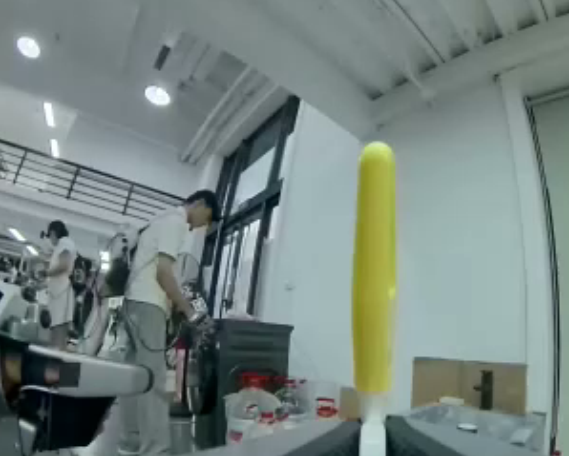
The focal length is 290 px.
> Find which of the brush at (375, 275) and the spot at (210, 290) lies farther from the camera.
the spot at (210, 290)
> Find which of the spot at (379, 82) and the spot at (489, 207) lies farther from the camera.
the spot at (379, 82)
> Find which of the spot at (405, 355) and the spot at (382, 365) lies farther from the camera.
the spot at (405, 355)
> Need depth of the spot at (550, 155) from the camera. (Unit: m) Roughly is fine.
1.2 m
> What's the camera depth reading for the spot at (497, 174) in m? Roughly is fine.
1.3 m
